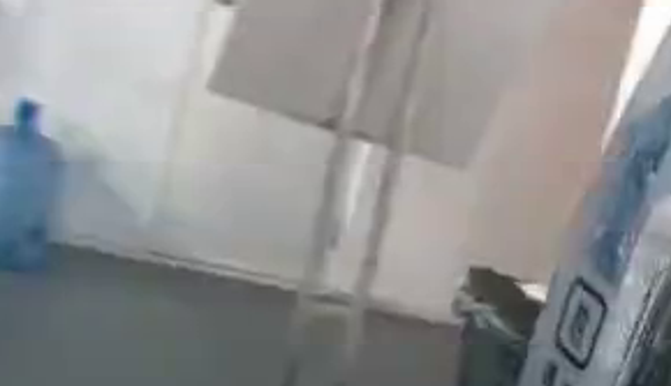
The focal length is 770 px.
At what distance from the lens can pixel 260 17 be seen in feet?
4.473

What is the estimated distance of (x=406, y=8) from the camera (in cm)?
144.0

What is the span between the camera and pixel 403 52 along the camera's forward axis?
1469mm

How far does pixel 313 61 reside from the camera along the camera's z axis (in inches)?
56.03
